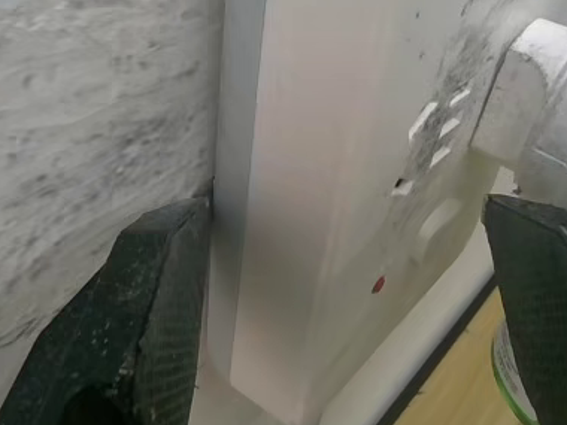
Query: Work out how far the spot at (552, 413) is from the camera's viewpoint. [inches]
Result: ~2.9 in
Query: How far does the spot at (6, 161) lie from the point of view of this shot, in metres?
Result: ~0.076 m
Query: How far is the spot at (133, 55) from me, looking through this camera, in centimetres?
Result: ~8.3 cm
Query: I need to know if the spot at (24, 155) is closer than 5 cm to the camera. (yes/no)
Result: no
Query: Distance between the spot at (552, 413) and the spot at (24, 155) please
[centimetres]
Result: ~7.6 cm
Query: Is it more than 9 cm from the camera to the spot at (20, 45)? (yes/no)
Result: no
